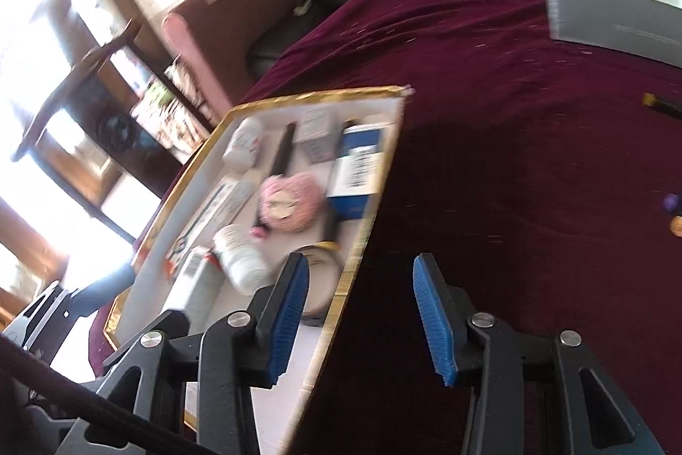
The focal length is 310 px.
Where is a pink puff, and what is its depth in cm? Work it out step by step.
Location: (301, 185)
Edge pixels: (288, 177), (295, 231)
Apparent size = sqrt((295 - 288)^2 + (231 - 177)^2) = 54 px
Real size ≈ 4.6 cm
Distance from the camera = focal length * real size / apparent size = 310 * 4.6 / 54 = 26.4 cm
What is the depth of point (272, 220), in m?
0.243
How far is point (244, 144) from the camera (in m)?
0.313
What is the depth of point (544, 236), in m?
0.183
